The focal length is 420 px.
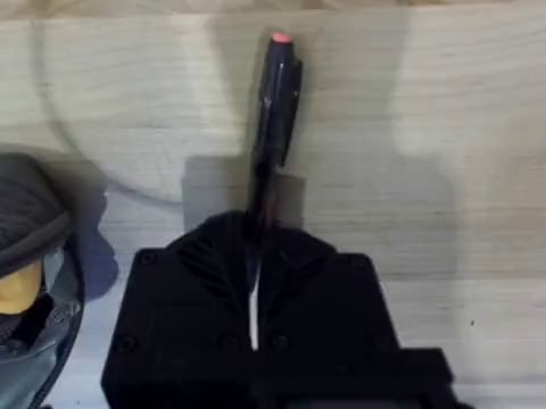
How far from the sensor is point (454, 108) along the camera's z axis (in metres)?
0.180

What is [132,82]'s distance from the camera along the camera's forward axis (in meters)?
0.169

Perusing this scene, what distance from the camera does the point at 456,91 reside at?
0.176 meters

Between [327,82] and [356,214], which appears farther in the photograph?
[356,214]

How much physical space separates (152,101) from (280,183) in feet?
0.222

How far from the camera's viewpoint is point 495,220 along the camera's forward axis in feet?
0.692

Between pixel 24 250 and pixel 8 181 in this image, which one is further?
pixel 8 181

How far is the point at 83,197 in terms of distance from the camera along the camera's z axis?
19.6 cm

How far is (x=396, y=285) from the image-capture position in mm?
231

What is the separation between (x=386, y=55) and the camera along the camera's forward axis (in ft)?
0.549

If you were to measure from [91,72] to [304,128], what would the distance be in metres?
0.092

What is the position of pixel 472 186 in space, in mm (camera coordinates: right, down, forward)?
(93, -8, 200)

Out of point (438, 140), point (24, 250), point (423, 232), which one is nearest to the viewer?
point (24, 250)

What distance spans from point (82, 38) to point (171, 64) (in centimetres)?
3.5

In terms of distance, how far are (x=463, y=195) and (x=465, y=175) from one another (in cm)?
1.1

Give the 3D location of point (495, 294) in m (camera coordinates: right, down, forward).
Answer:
(0.122, 0.050, 0.237)

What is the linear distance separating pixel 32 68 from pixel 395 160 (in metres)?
0.160

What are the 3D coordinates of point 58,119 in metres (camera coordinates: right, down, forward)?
(-0.093, -0.037, 0.176)

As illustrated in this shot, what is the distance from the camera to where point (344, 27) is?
0.530 ft

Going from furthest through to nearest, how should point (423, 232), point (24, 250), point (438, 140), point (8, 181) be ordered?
point (423, 232)
point (438, 140)
point (8, 181)
point (24, 250)

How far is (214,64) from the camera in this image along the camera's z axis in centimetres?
16.6

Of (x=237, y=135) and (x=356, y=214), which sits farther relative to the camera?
(x=356, y=214)
